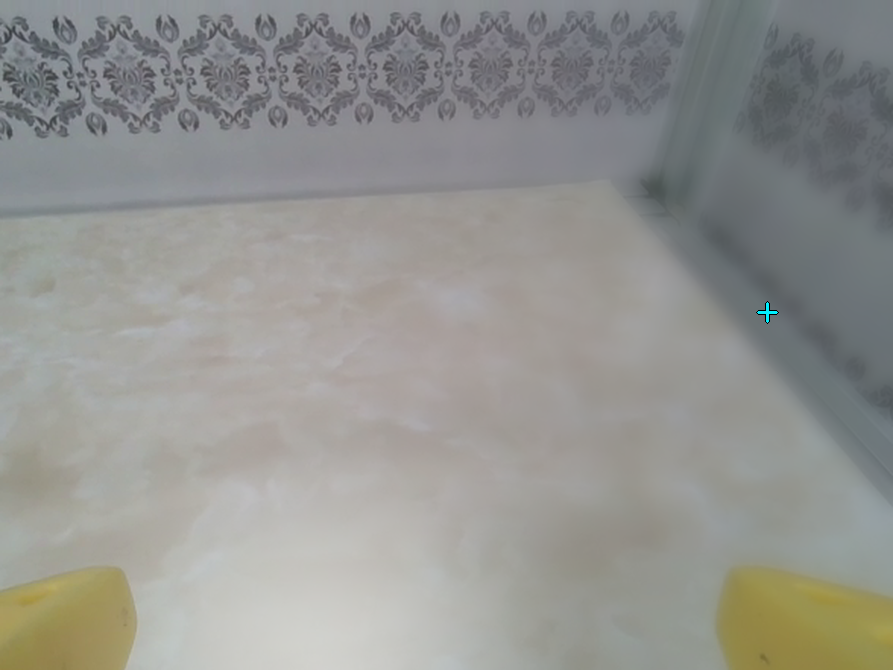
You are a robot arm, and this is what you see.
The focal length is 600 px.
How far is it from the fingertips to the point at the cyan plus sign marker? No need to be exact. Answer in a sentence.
The Euclidean distance from the gripper fingertips to the point at the cyan plus sign marker is 397 mm.
